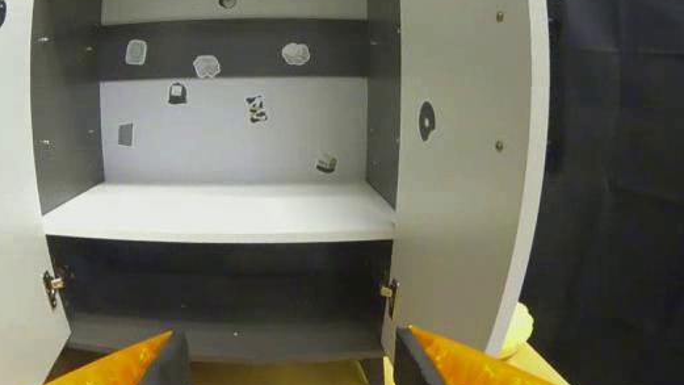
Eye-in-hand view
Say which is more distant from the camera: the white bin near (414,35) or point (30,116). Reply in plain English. There isn't a white bin in this view.
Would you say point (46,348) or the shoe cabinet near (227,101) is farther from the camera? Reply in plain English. Of point (46,348) and the shoe cabinet near (227,101), the more remote from the camera is the shoe cabinet near (227,101).
